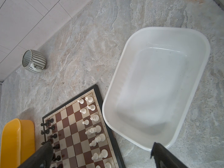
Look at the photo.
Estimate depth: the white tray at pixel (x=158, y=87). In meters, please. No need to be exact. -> 0.27 meters.
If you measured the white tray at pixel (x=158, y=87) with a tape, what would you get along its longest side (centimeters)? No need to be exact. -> 25 centimeters.
